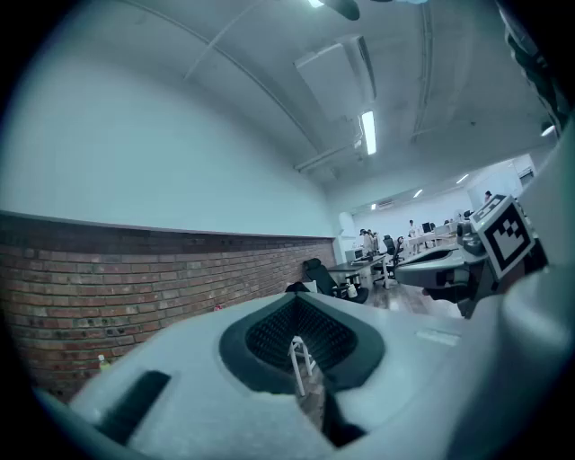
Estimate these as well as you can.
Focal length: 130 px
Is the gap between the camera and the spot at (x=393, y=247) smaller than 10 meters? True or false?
True.

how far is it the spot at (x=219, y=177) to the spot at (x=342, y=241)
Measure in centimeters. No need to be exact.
352 centimeters.

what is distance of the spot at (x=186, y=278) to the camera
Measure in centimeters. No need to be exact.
78 centimeters.

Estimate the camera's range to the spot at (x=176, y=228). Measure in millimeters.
700 millimeters.

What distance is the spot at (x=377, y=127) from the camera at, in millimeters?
2128 millimeters.

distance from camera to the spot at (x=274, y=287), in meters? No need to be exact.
1.47 meters.

